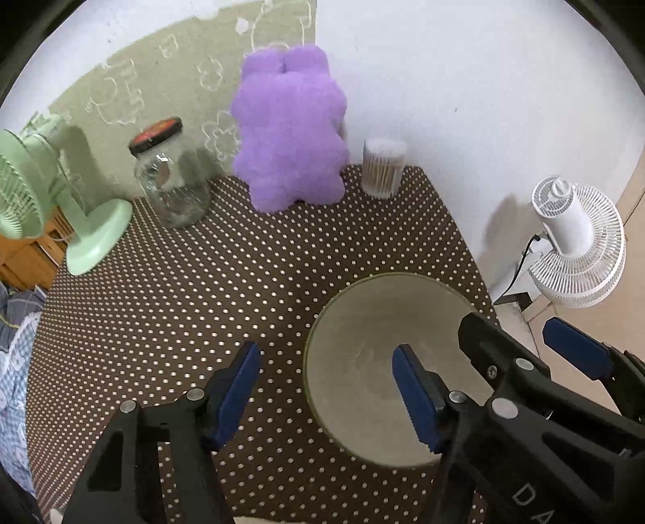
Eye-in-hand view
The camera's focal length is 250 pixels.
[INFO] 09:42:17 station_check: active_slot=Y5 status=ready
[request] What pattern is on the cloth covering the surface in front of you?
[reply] Small, light polka dots
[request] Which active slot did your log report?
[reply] Y5
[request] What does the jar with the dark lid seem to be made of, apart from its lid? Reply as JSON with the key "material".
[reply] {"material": "clear glass or plastic"}
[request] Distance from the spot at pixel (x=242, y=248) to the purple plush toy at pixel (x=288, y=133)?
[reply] Approx. 138 mm.
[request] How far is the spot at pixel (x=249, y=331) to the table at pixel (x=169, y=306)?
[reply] Approx. 101 mm.
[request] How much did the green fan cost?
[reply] I can't tell the fan's price from the photo.
